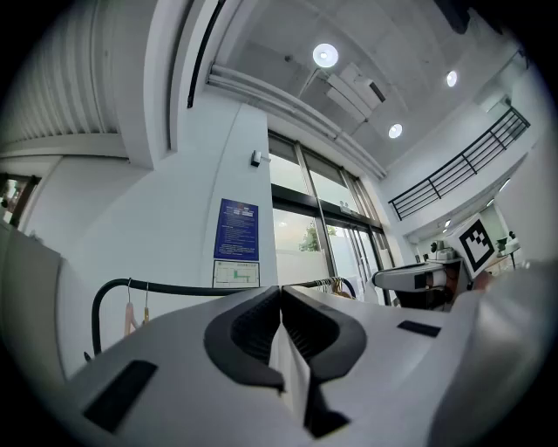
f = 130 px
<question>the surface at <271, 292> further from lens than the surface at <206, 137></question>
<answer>no</answer>
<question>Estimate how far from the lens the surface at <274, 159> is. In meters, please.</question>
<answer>It's roughly 2.26 metres from the lens.</answer>
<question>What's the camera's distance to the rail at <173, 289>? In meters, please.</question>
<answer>It's 0.29 metres away.</answer>
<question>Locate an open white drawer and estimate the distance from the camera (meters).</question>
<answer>This image doesn't seem to have an open white drawer in it.</answer>
